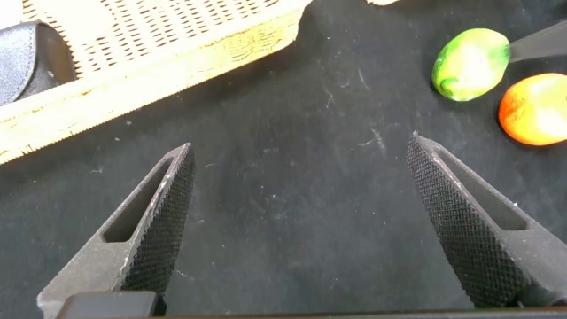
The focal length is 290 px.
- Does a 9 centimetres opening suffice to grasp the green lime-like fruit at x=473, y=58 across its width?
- yes
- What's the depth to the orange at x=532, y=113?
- 29.0 centimetres
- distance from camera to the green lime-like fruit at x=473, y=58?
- 26.8 centimetres
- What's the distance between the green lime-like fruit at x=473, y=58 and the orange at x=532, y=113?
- 9.2 centimetres
